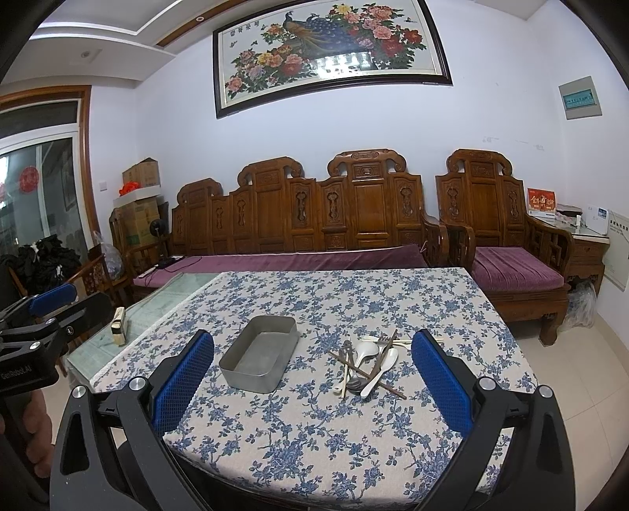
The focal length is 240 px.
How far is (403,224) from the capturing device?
1.459 m

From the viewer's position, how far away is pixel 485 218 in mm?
1285

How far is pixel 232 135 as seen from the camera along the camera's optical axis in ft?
5.460

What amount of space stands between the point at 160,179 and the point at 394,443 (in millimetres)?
2644

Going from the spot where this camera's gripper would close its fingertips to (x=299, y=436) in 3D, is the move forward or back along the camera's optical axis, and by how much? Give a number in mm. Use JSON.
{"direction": "forward", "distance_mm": 199}

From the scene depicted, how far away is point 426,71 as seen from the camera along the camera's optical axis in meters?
1.121

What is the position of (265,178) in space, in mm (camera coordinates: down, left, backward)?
(-637, 352, -1675)

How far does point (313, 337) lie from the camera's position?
589 mm

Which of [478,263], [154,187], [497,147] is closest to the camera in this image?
[478,263]

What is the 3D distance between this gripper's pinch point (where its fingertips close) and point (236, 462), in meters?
0.338

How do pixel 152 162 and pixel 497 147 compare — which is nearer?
pixel 497 147

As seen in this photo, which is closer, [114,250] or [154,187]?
[114,250]

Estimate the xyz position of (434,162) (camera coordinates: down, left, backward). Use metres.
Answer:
(-0.681, -0.808, -1.359)

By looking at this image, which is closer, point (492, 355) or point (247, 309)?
point (492, 355)

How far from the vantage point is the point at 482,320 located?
20.58 inches

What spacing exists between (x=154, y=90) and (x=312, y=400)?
300.0cm

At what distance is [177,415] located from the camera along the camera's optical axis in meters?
0.069

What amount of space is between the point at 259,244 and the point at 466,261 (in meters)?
1.363

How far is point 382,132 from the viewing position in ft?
4.566

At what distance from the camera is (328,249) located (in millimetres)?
1611

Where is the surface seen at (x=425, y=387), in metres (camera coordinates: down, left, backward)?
(0.232, -0.213, -0.380)

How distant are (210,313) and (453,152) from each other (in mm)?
1643

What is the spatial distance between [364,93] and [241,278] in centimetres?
142.5

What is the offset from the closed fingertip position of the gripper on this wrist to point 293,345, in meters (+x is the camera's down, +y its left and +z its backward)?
(0.153, 0.048, -0.419)

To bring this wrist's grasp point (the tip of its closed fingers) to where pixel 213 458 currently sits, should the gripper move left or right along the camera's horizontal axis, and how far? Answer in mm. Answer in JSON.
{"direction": "left", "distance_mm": 166}

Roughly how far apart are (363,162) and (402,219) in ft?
1.466

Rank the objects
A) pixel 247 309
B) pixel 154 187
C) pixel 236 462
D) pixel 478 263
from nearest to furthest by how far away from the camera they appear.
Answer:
pixel 236 462 → pixel 247 309 → pixel 478 263 → pixel 154 187
